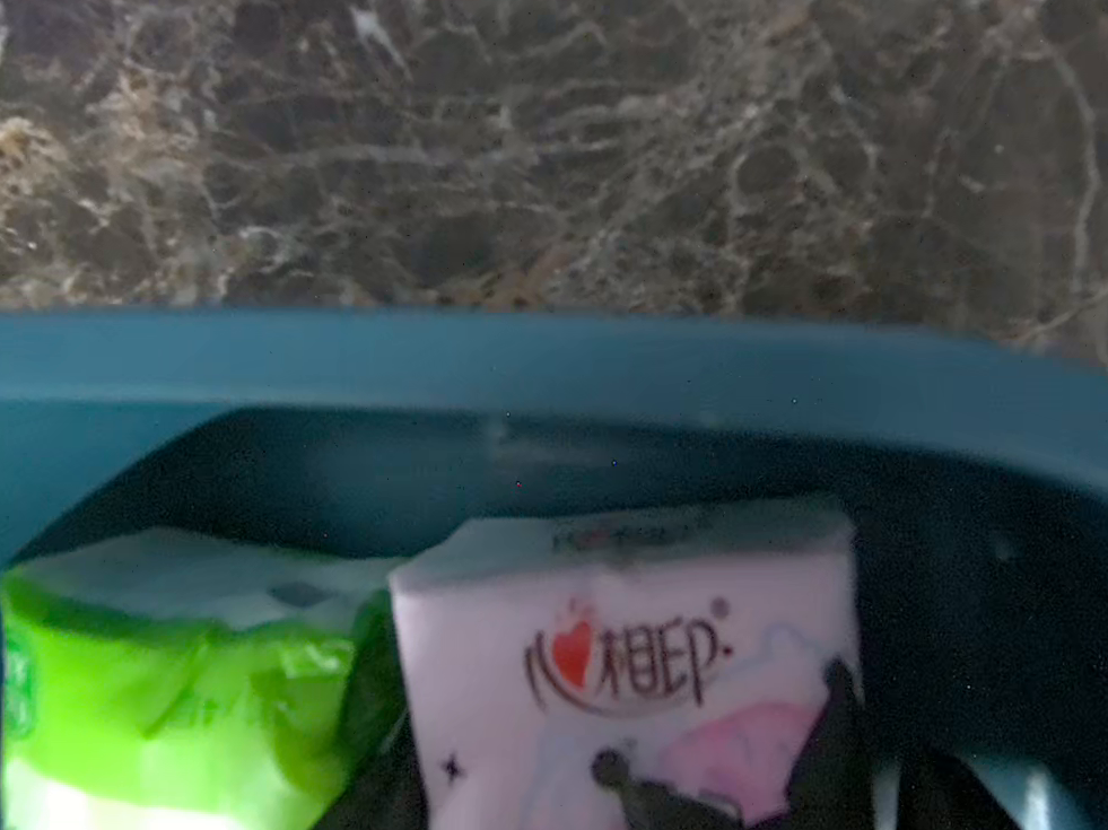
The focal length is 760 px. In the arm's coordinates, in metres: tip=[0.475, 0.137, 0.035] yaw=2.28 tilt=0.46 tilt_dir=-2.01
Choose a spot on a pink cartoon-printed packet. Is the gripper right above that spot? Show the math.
Pink cartoon-printed packet: pixel (638, 768)
Spot straight below the gripper: (658, 780)
Gap right in the picture ≈ 0.002 m
Gap up in the picture ≈ 0.015 m
Picture right, in the arm's axes = (cos(yaw), sin(yaw)) = (cos(2.28), sin(2.28)) = (-0.651, 0.759)
Picture up, in the arm's axes = (-sin(yaw), cos(yaw)) = (-0.759, -0.651)
Move = gap right × picture right + gap up × picture up = 0.002 × (-0.651, 0.759) + 0.015 × (-0.759, -0.651) = (-0.013, -0.008) m
Goal = tip + move = (0.475, 0.137) + (-0.013, -0.008) = (0.462, 0.129) m
Length of the move = √((-0.013)² + (-0.008)²) = 0.015 m
Lined up (within 0.02 m)? 0.015 < 0.02, so yes
